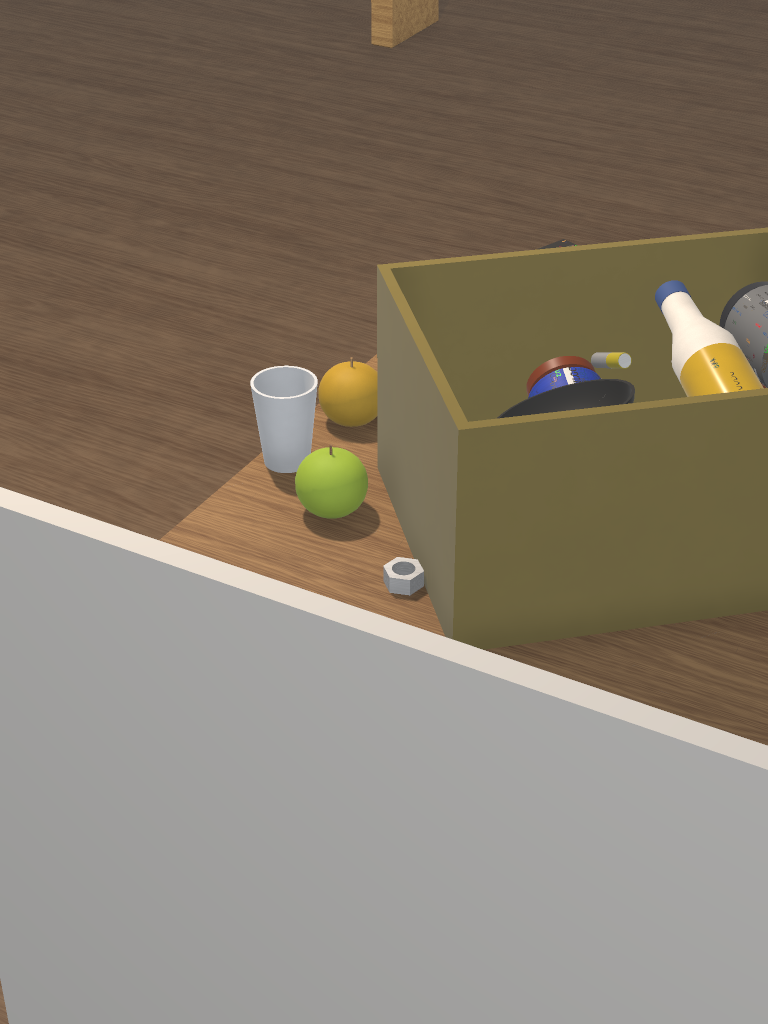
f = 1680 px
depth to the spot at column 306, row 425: 5.3 ft
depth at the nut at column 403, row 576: 4.8 ft
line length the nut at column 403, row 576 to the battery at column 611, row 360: 0.9 ft
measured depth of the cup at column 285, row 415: 5.3 ft
